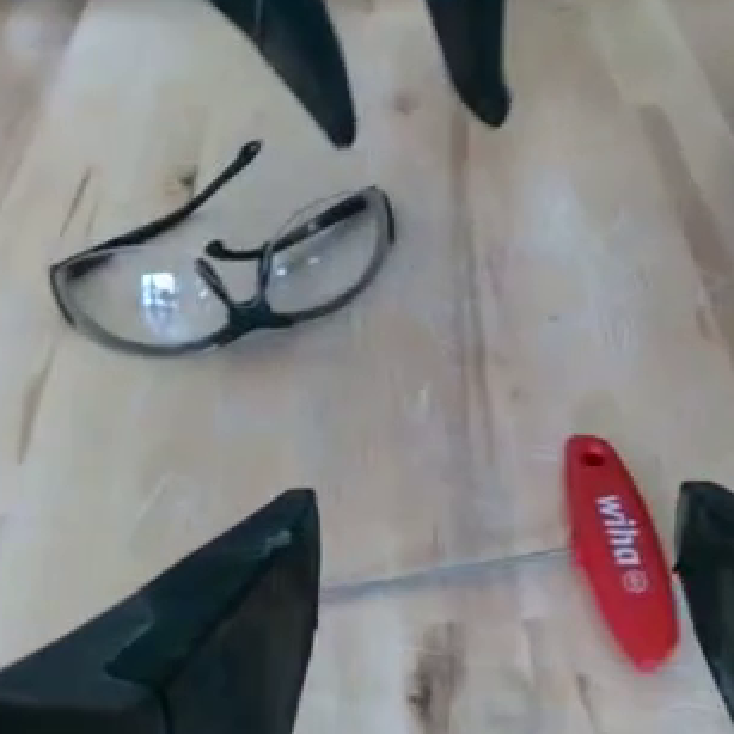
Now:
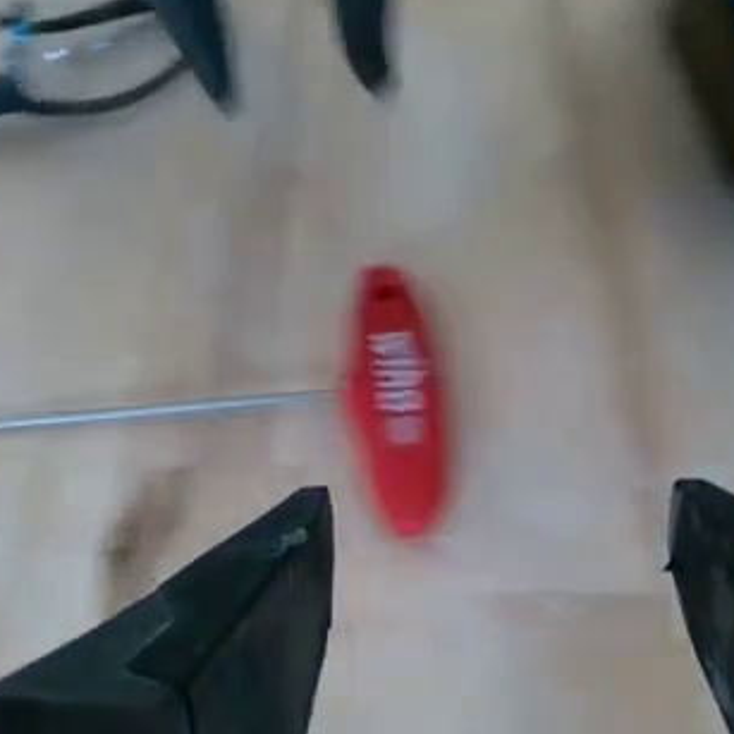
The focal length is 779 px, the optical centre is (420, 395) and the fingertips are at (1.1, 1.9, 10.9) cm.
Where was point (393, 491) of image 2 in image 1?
[627, 631]
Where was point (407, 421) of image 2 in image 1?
[636, 573]
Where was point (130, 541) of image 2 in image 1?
[425, 688]
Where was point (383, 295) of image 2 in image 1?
[592, 462]
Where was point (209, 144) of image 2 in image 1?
[418, 341]
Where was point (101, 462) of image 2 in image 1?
[390, 619]
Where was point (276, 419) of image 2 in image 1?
[520, 578]
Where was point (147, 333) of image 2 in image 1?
[397, 509]
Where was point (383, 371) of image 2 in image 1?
[609, 533]
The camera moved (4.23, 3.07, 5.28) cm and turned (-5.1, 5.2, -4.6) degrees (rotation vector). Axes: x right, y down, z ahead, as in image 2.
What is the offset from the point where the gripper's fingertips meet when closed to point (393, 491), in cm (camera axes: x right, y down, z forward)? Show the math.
Same point in image 1: (627, 631)
Lens distortion: small
Without the rotation = (627, 631) rotated by (5.1, -5.2, 4.6) degrees = (533, 566)
Disparity in x = 533 - 393 = 140 px
Pixels from centre = 533 - 420 = 113 px
Depth = (focal length × move right - pixels from centre × move ahead) / disparity = (779 × 4.23 - 113 × 5.28) / 140 = (3295.17 - 596.64) / 140 = 2698.53 / 140 = 19.3 cm
Right of the camera = (x - centre x) × depth / focal length = (393 - 420) × 19.3 / 779 = -0.7 cm
Down from the camera = (y - centre y) × depth / focal length = (491 - 395) × 19.3 / 779 = 2.4 cm
Offset = (right, down, depth) - fingertips = (-0.7, 2.4, 19.3) - (1.1, 1.9, 10.9) = (-1.8, 0.5, 8.4) cm
Would the fingertips close on that exact spot? no
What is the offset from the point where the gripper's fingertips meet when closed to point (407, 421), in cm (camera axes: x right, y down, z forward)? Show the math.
Same point in image 1: (636, 573)
Lens distortion: small
Without the rotation = (636, 573) rotated by (5.1, -5.2, 4.6) degrees = (547, 512)
Disparity in x = 547 - 407 = 140 px
Pixels from centre = 547 - 420 = 127 px
Depth = (focal length × move right - pixels from centre × move ahead) / disparity = (779 × 4.23 - 127 × 5.28) / 140 = (3295.17 - 670.56) / 140 = 2624.61 / 140 = 18.7 cm
Right of the camera = (x - centre x) × depth / focal length = (407 - 420) × 18.7 / 779 = -0.3 cm
Down from the camera = (y - centre y) × depth / focal length = (421 - 395) × 18.7 / 779 = 0.6 cm
Offset = (right, down, depth) - fingertips = (-0.3, 0.6, 18.7) - (1.1, 1.9, 10.9) = (-1.4, -1.3, 7.8) cm
Would the fingertips close on that exact spot? no
